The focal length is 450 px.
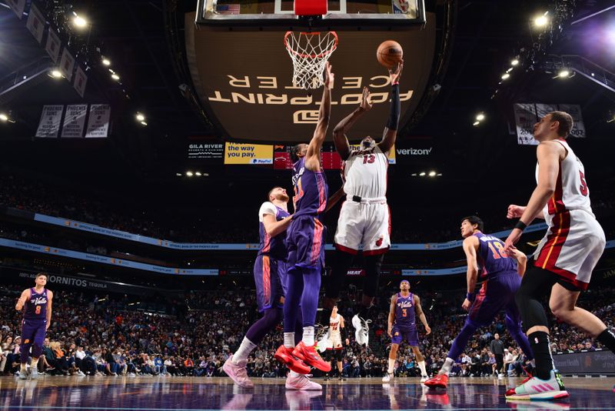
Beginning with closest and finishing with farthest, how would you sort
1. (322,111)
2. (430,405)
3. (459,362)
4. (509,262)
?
(430,405)
(322,111)
(509,262)
(459,362)

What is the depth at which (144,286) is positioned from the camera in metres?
34.9

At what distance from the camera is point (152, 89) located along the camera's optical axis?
74.1 feet

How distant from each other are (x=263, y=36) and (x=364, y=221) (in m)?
8.60

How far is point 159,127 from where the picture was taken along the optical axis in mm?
26500

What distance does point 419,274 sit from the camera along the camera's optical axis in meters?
34.8

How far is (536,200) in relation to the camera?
139 inches

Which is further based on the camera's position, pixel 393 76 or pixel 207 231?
pixel 207 231

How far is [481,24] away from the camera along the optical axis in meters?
17.1

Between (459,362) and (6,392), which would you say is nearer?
(6,392)

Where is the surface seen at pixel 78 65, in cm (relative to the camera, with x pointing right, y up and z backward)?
(-936, 572, -1828)

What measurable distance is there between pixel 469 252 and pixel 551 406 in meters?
2.94

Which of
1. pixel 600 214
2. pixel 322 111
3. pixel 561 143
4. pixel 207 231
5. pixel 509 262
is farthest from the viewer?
pixel 207 231

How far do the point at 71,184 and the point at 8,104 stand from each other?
49.0ft

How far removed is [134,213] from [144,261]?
4.34 metres

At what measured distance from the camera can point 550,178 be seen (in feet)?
11.8

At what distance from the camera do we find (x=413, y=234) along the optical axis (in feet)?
120

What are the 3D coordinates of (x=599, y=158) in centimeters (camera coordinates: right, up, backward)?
(1823, 295, -2800)

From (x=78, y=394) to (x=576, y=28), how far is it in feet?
61.5

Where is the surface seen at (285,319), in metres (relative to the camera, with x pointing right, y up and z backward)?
(-0.22, -1.14, -4.49)

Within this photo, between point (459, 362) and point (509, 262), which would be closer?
point (509, 262)

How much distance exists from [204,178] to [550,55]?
21.5 m

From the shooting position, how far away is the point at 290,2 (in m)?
7.64
